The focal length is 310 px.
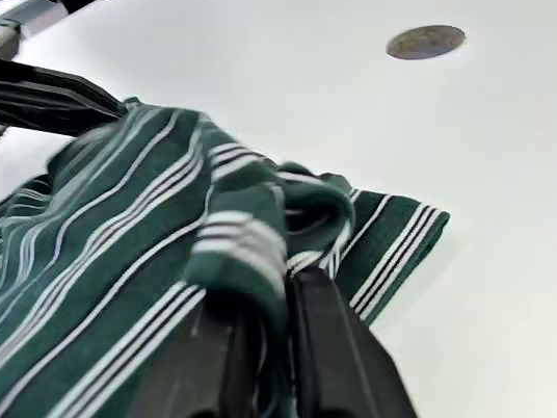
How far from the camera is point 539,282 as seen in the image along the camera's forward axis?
12.6 cm

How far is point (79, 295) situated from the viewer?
145mm

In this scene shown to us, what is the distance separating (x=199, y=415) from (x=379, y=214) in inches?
4.64

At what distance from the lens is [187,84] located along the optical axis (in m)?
0.340

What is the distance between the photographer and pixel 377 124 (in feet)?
0.724

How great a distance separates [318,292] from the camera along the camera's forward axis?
7.2 centimetres

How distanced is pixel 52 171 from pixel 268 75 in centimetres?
19.6

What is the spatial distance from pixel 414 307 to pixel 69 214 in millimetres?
178

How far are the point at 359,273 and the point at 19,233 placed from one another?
197 millimetres

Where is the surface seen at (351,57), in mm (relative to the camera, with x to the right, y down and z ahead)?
(66, -134, 290)

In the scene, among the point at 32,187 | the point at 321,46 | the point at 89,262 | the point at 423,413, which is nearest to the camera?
the point at 423,413

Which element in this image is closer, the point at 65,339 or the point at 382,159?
the point at 65,339

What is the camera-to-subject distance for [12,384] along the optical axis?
12.8cm

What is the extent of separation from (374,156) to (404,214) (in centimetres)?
5.9

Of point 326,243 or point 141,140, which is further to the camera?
point 141,140

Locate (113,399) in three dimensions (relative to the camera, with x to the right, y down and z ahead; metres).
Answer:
(-0.061, 0.071, 0.115)

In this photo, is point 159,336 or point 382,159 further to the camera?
point 382,159

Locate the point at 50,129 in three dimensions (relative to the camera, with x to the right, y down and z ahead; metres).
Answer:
(-0.144, -0.050, 0.206)

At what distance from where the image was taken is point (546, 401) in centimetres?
10.1

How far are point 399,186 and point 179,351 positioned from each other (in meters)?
0.134

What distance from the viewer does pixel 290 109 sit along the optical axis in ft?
0.852

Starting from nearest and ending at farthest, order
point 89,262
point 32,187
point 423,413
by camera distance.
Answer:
point 423,413, point 89,262, point 32,187

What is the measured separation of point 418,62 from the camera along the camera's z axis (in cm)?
25.8
